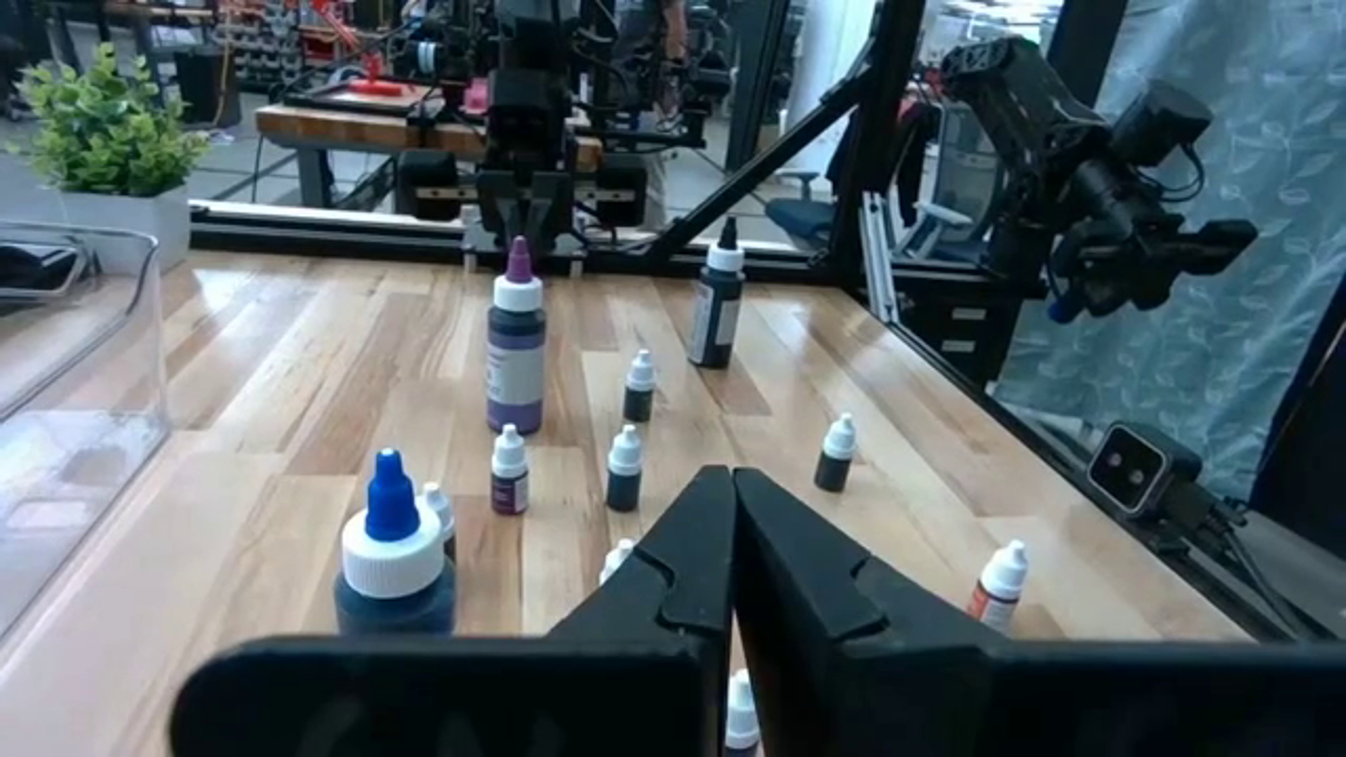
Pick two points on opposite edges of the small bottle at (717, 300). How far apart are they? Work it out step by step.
Real span ≈ 12.2 cm
Opposite edges: (708, 367), (729, 219)
Apparent span = √((729 - 708)² + (367 - 219)²) = 149 px
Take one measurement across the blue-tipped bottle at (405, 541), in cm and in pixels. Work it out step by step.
Real span ≈ 2.7 cm
Opposite edges: (341, 541), (442, 541)
Apparent span = 442 - 341 = 101 px
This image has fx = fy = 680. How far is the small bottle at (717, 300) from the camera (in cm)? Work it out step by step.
Distance from the camera = focal length × real span / apparent span = 680 × 12.2 / 149 = 55.7 cm
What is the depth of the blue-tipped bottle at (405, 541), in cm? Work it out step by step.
Distance from the camera = focal length × real span / apparent span = 680 × 2.7 / 101 = 18.2 cm
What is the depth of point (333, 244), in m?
0.67
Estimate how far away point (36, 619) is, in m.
0.27
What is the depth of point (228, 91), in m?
2.95
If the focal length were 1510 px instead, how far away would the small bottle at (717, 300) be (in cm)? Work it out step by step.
Distance from the camera = focal length × real span / apparent span = 1510 × 12.2 / 149 = 123.6 cm
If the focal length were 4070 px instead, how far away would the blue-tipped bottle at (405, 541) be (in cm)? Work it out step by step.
Distance from the camera = focal length × real span / apparent span = 4070 × 2.7 / 101 = 108.8 cm
